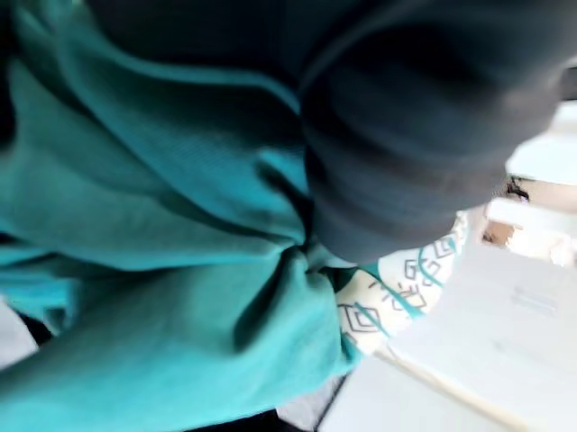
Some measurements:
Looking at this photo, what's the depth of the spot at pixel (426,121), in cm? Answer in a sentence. Along the camera's viewing axis, the spot at pixel (426,121) is 7.1cm out.
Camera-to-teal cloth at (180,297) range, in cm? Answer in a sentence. The picture puts the teal cloth at (180,297) at a depth of 8.9cm.
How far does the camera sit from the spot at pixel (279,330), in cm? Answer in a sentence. The camera depth at the spot at pixel (279,330) is 10.1cm.
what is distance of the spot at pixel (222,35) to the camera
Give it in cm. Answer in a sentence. From where the picture was taken, the spot at pixel (222,35) is about 7.6cm away.
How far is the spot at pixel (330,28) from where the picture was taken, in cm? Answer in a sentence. The distance between the lens and the spot at pixel (330,28) is 6.6cm.
